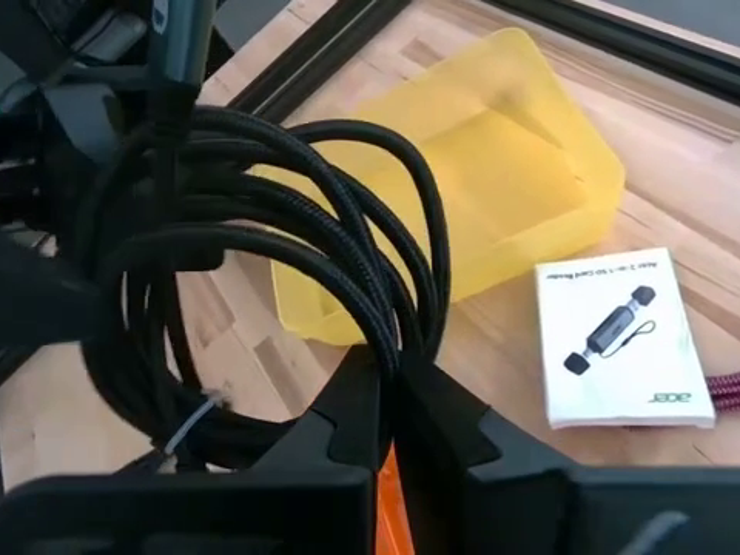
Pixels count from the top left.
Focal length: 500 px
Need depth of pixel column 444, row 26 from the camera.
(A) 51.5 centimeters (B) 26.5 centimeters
(A) 51.5 centimeters
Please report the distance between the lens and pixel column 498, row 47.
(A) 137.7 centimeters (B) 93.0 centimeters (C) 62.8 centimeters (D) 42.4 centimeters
(D) 42.4 centimeters
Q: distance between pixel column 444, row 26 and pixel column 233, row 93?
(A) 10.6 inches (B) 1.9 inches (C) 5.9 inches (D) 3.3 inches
(A) 10.6 inches
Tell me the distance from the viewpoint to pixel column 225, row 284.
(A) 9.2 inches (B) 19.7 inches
(B) 19.7 inches
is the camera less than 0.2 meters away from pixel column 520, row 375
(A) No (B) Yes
(A) No
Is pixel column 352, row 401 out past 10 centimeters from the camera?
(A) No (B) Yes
(A) No
